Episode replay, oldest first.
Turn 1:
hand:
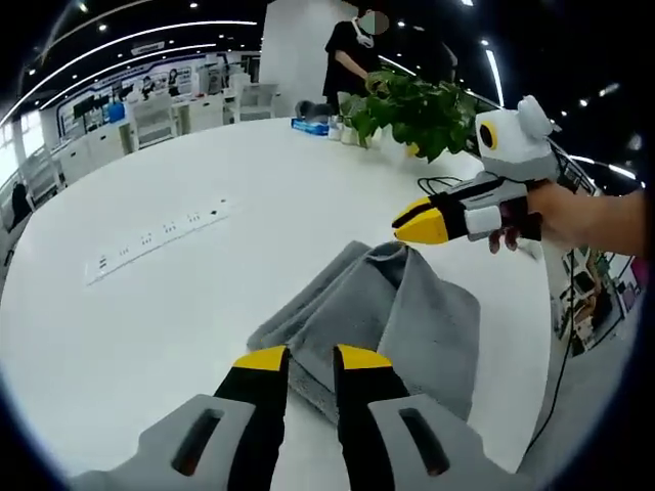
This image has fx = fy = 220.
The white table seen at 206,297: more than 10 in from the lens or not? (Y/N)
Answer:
N.
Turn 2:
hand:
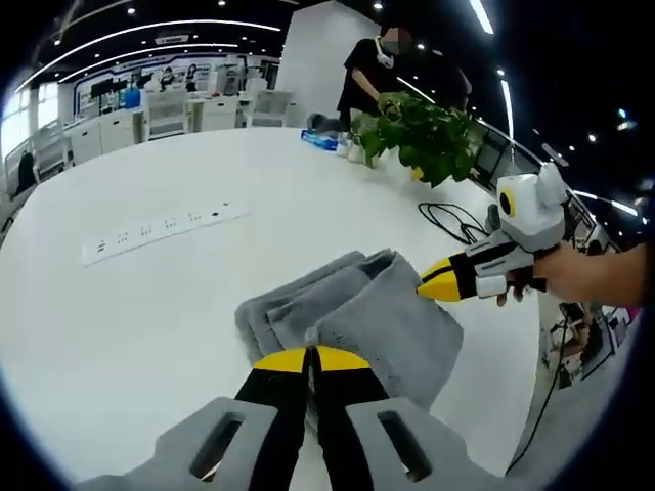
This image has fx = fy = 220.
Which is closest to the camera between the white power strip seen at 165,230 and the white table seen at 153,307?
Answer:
white table
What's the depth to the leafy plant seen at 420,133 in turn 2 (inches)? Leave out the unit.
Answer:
17.9
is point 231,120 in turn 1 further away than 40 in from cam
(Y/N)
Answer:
Y.
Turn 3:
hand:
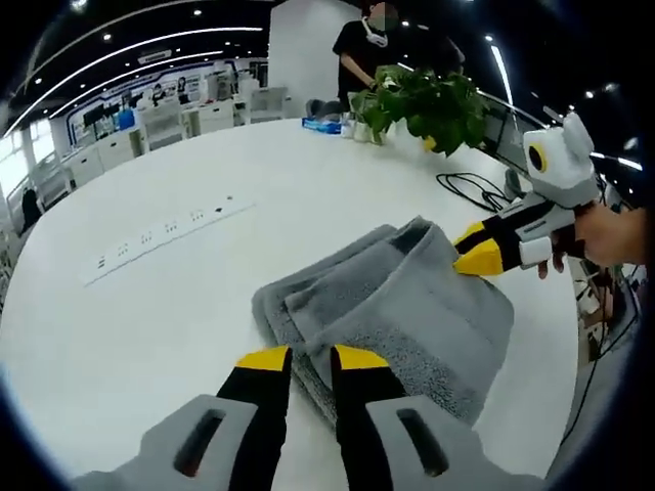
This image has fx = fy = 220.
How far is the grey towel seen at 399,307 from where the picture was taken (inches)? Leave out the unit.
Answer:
5.7
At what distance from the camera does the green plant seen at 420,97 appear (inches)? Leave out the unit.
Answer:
15.0
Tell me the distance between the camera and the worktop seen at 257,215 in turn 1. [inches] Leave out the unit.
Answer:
12.4
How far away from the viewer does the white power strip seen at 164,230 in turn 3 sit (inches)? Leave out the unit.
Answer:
9.7
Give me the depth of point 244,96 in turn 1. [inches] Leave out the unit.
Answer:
74.6
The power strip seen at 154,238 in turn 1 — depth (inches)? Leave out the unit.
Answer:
9.8
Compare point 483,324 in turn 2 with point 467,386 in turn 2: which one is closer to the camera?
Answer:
point 467,386 in turn 2
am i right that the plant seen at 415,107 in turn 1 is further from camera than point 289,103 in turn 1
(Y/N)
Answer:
N.
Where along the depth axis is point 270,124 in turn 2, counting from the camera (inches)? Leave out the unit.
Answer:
88.2
